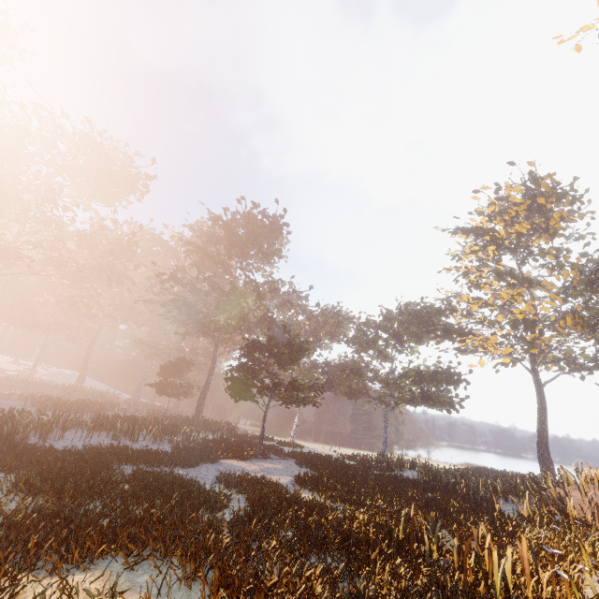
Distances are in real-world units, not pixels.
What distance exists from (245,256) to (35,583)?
33.6 m

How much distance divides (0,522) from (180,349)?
45.4 meters

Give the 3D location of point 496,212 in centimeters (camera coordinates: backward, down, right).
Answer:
(-3372, -975, 2218)

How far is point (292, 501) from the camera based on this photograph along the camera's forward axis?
408 inches

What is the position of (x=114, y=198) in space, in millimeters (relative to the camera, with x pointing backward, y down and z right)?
(-45125, -15159, -27851)

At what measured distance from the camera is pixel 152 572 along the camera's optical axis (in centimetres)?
553

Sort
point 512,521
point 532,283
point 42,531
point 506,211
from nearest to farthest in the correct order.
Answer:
point 42,531
point 512,521
point 532,283
point 506,211

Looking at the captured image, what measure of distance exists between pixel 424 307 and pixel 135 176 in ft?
150

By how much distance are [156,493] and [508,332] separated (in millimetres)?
31733

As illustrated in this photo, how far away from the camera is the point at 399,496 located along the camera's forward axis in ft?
43.4

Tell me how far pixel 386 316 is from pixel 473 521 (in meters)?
26.9

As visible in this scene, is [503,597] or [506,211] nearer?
[503,597]

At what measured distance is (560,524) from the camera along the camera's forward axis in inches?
486

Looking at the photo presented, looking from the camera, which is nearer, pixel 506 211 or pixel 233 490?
pixel 233 490

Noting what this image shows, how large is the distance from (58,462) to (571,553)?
17677 mm

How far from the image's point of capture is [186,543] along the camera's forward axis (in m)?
6.41

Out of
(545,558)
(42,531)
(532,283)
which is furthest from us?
(532,283)

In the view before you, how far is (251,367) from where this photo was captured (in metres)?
21.0

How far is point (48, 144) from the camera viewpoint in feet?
121

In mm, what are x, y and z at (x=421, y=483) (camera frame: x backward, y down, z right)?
(-17375, 10669, 7086)

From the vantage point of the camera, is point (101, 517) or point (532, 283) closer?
point (101, 517)

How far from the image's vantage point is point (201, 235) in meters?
36.5

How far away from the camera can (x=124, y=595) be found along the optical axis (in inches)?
189
